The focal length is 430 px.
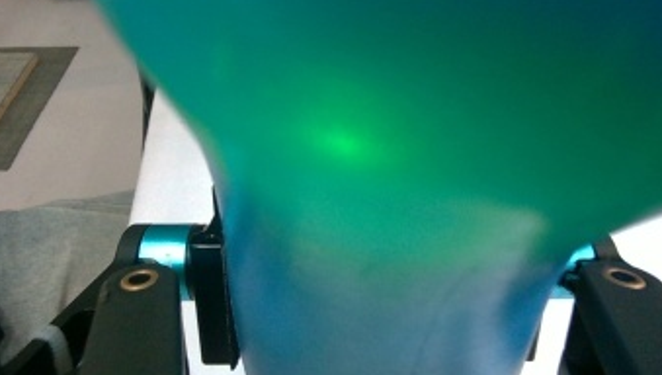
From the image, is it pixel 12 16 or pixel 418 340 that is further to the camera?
pixel 12 16

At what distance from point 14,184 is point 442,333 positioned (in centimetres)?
139.5

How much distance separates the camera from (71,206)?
15.19 inches

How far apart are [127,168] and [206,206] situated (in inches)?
41.83

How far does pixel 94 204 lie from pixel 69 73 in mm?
1364

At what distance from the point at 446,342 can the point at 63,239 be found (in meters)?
0.378

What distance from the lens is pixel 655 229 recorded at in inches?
10.51

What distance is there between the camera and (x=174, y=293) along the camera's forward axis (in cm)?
6.7

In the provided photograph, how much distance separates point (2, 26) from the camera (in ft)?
5.411

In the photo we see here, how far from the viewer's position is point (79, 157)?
1.209m

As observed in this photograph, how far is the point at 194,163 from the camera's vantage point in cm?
28.2

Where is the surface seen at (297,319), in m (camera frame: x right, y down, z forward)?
(-0.005, 0.021, 0.067)

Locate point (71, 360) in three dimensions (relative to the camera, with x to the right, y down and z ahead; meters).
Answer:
(-0.044, 0.029, 0.069)

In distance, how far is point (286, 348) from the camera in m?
0.072

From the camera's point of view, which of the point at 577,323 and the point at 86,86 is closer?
the point at 577,323

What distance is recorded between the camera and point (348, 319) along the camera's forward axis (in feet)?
0.210

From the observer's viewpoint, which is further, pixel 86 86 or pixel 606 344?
pixel 86 86

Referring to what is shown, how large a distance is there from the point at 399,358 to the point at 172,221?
0.210 metres

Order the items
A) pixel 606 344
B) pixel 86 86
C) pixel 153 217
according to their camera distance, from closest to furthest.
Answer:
pixel 606 344
pixel 153 217
pixel 86 86

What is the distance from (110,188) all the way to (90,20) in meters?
0.992

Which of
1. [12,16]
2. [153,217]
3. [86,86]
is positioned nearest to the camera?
[153,217]

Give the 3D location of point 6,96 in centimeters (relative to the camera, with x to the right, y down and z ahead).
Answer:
(-109.9, -30.8, 136.1)

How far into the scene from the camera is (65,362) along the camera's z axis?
6.8 cm
